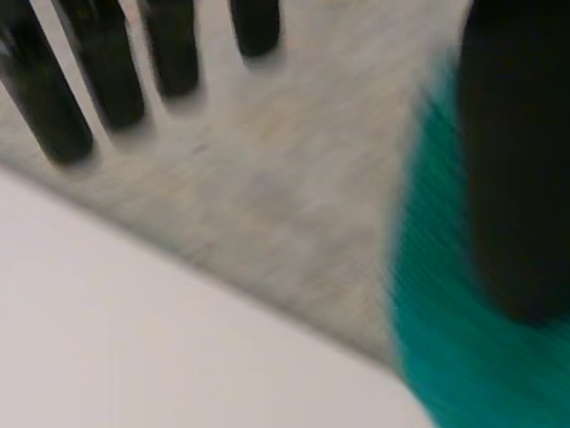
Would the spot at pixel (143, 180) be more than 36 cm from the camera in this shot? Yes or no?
yes
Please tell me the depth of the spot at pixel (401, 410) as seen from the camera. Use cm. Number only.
54
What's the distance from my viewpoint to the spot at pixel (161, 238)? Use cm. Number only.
61
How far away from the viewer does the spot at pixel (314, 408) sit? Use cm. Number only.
54
